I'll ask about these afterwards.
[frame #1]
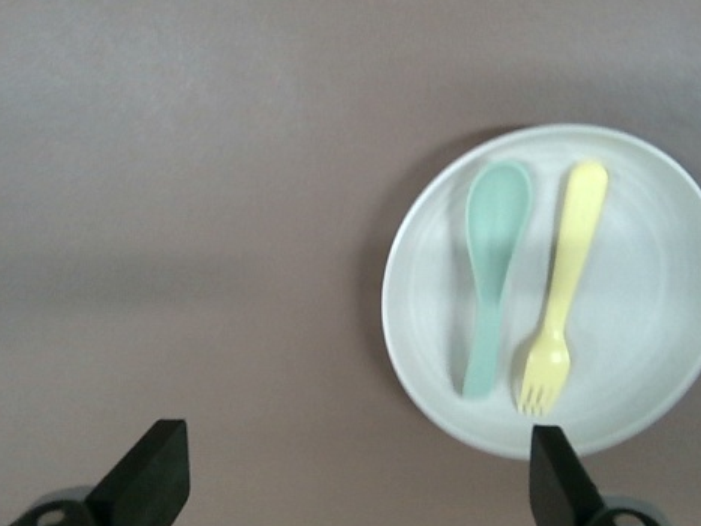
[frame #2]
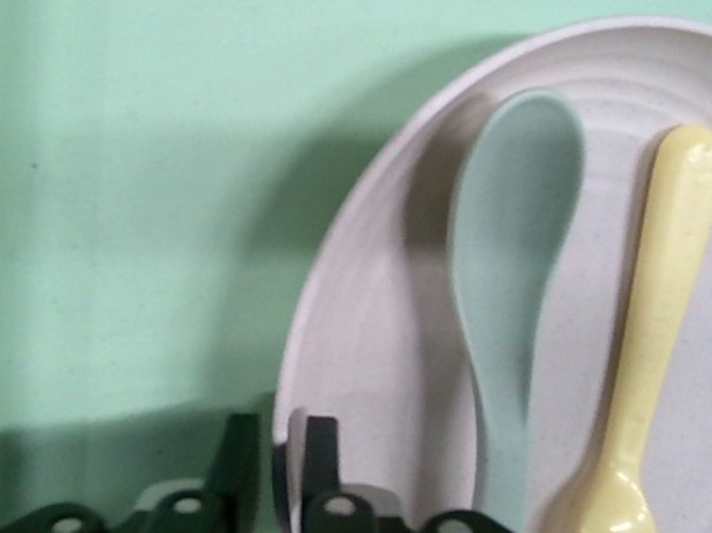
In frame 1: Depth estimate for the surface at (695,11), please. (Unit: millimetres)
300mm
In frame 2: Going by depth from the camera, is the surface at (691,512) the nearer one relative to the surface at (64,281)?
nope
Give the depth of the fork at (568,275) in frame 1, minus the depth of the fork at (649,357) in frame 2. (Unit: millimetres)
134mm
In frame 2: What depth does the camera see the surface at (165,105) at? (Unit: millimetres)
149mm
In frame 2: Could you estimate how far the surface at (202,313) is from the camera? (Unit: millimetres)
159mm
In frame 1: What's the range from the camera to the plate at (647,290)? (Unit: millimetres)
344mm
